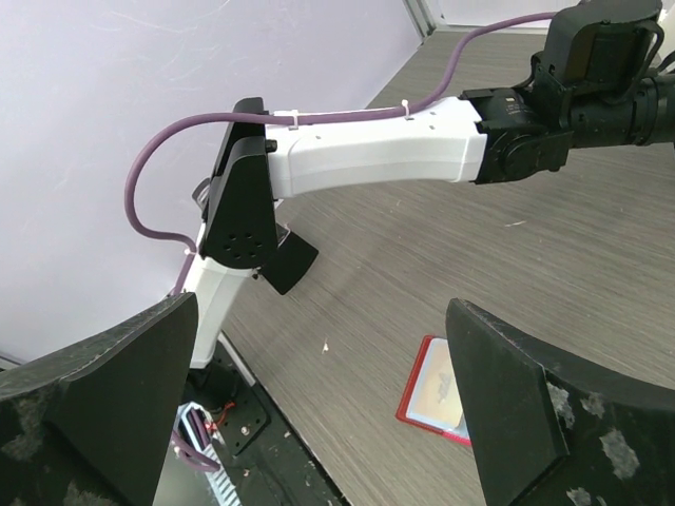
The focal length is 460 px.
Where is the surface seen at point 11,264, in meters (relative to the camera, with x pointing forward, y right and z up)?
(0.712, -0.524, -0.018)

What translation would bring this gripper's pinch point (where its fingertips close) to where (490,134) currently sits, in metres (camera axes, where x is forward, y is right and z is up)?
(0.219, 0.130, 0.113)

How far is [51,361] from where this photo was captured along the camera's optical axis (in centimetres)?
8.8

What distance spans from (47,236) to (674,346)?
0.843m

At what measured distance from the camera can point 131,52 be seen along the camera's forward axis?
2.257 feet

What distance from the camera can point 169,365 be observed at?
12.3cm

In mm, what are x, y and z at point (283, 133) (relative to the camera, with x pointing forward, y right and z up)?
(358, -43, 94)

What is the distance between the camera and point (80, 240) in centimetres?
75.8

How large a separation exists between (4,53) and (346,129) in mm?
550

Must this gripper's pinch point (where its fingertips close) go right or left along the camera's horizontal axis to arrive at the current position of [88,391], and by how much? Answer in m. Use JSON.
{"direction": "left", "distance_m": 0.039}

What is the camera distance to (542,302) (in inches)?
19.66

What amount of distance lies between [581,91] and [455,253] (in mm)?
274

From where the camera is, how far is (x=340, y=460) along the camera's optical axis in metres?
0.521

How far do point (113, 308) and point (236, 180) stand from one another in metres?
0.622

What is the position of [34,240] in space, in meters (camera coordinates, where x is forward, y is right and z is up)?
(0.719, -0.490, 0.020)

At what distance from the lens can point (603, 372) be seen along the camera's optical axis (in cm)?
8.6

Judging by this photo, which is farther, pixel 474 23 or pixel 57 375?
pixel 474 23

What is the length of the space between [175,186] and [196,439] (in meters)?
0.429

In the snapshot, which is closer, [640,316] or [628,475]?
[628,475]

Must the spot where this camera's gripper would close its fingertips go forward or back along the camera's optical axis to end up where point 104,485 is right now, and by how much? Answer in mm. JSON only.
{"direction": "back", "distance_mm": 61}

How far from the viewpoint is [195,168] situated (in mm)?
818

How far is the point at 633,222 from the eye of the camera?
49.5 centimetres

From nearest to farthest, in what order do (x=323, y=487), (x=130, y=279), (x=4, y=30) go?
(x=323, y=487)
(x=4, y=30)
(x=130, y=279)

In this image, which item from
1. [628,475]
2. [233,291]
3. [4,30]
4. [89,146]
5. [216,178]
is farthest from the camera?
[89,146]

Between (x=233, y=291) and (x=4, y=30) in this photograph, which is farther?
(x=4, y=30)

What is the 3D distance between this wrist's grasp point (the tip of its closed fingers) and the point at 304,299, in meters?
0.550

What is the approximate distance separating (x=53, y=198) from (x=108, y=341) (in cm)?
73.7
